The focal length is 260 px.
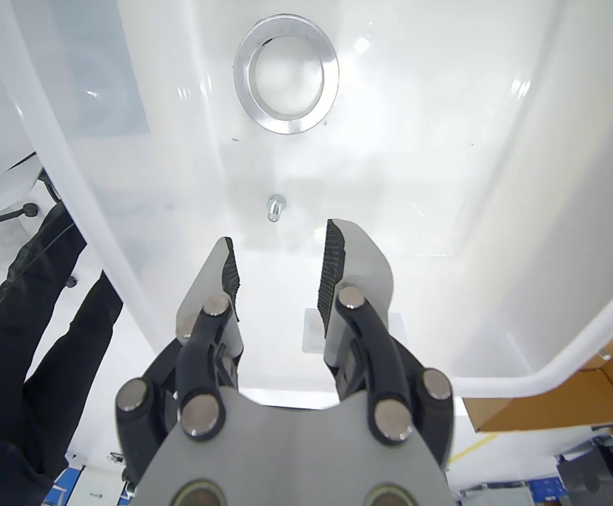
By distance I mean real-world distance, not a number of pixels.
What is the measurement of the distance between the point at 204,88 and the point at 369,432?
16.3 centimetres

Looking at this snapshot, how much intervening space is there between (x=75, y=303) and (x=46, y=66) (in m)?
1.895

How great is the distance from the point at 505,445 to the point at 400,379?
167.79 inches

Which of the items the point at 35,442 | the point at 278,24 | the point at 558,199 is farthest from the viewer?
the point at 35,442

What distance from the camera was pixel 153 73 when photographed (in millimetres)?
126

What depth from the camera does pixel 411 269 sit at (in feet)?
0.694

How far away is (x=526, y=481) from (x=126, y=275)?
6.527m

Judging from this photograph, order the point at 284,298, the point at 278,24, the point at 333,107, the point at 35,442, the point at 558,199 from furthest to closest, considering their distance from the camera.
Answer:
the point at 35,442 > the point at 284,298 > the point at 558,199 > the point at 333,107 > the point at 278,24

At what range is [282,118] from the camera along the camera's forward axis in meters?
0.135

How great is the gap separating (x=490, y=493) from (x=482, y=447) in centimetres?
209.6

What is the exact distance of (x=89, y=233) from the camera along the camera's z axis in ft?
0.253

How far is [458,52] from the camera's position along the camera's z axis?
0.388 ft

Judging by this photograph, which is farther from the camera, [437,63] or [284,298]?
[284,298]

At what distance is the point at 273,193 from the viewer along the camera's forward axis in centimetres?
17.1

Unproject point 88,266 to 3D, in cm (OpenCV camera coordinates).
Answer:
(-112.6, 7.2, 124.8)

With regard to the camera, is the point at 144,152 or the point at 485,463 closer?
the point at 144,152

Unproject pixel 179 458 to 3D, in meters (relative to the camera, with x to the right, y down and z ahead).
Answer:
(-0.026, 0.042, 0.051)

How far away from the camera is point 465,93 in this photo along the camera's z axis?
130 millimetres

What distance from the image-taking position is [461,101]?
13.2 centimetres

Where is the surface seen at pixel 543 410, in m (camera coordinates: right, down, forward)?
(0.258, 0.172, 0.269)

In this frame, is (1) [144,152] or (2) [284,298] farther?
(2) [284,298]

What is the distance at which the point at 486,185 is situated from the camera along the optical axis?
163 mm

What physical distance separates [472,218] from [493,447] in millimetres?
4168
